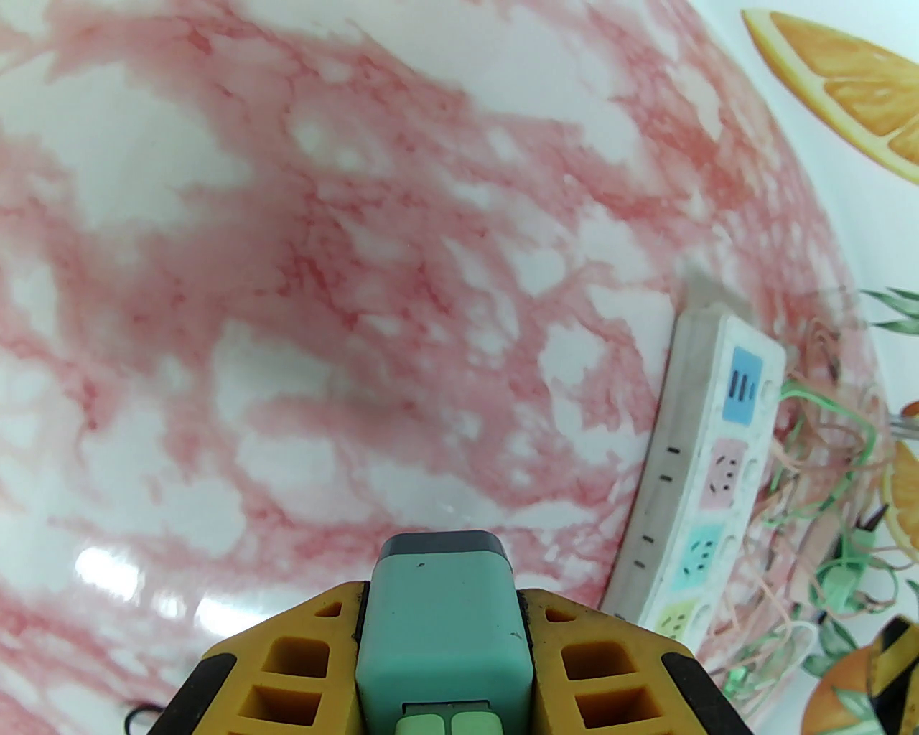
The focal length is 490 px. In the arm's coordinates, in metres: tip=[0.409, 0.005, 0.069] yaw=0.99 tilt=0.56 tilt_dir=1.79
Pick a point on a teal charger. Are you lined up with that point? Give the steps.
Teal charger: at (445, 631)
Going straight down, the gripper lands at: (340, 497)
Error right in the picture ~ -0.008 m (as if seen from straight overhead; perspective puts the point's pixel right of the landing spot)
Error up in the picture ~ 0.009 m (as if seen from straight overhead; perspective puts the point's pixel below the landing spot)
Picture right, in the arm's axes = (cos(yaw), sin(yaw)) = (cos(0.99), sin(0.99)) = (0.549, 0.836)
Picture up, in the arm's axes = (-sin(yaw), cos(yaw)) = (-0.836, 0.549)
Move = error right * picture right + error up * picture up = -0.008 * (0.549, 0.836) + 0.009 * (-0.836, 0.549) = (-0.012, -0.002) m
Goal = tip + move = (0.409, 0.005) + (-0.012, -0.002) = (0.397, 0.003) m
Length of the move = sqrt((-0.012)**2 + (-0.002)**2) = 0.012 m
Lined up (within 0.02 m)? 0.012 < 0.02, so yes
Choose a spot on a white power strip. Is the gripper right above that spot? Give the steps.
White power strip: at (719, 404)
Going straight down, the gripper lands at: (340, 497)
Error right in the picture ~ 0.154 m
Error up in the picture ~ 0.022 m
Picture right, in the arm's axes = (cos(yaw), sin(yaw)) = (cos(0.99), sin(0.99)) = (0.549, 0.836)
Picture up, in the arm's axes = (-sin(yaw), cos(yaw)) = (-0.836, 0.549)
Move = error right * picture right + error up * picture up = 0.154 * (0.549, 0.836) + 0.022 * (-0.836, 0.549) = (0.066, 0.141) m
Goal = tip + move = (0.409, 0.005) + (0.066, 0.141) = (0.475, 0.146) m
Length of the move = sqrt(0.066**2 + 0.141**2) = 0.156 m
Lined up (within 0.02 m)? 0.156 >= 0.02, so no
